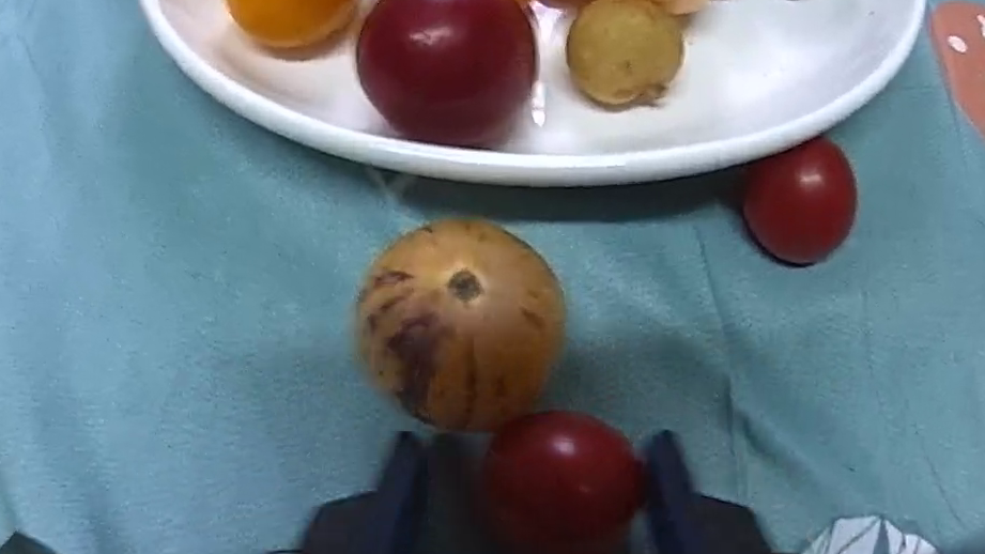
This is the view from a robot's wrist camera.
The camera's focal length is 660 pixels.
Tell me if the striped yellow fruit located at (x=460, y=324) is wider than 1 in. (yes/no)
yes
which is deeper the small red fruit located at (x=563, y=487) or the white oval plate
the white oval plate
